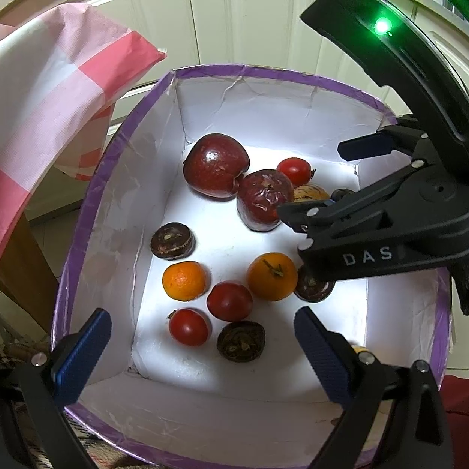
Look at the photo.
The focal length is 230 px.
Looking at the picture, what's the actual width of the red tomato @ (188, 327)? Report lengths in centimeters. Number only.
3.5
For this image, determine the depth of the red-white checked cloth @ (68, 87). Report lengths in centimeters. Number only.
7.1
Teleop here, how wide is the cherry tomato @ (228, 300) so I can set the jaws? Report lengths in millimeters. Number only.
40
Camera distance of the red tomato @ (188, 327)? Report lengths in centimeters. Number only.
18.8
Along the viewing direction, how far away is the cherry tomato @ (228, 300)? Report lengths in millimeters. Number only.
190
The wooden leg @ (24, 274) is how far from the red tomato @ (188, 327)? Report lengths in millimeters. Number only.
139
